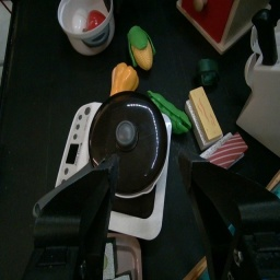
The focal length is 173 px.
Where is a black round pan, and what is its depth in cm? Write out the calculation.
Location: (130, 135)
Edges: (89, 144), (166, 144)
Span in the image = 166 − 89 = 77 px
Real span ≈ 10.6 cm
Depth = focal length × real span / span in the image = 173 × 10.6 / 77 = 23.8 cm
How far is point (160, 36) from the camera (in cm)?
39.0
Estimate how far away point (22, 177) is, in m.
0.304
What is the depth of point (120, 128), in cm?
22.0
